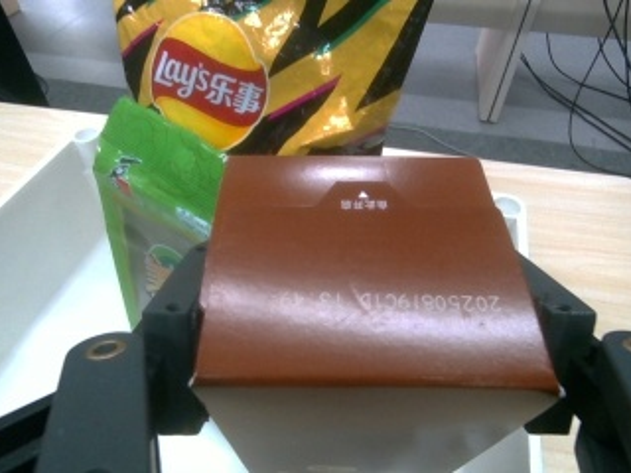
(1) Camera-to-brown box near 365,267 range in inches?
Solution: 2.9
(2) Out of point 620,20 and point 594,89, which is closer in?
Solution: point 620,20
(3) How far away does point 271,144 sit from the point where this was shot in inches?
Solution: 6.5
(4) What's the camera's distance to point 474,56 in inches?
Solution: 75.4
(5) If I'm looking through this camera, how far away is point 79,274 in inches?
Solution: 11.9
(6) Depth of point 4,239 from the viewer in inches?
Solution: 9.7
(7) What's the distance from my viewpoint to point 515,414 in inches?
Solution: 2.8
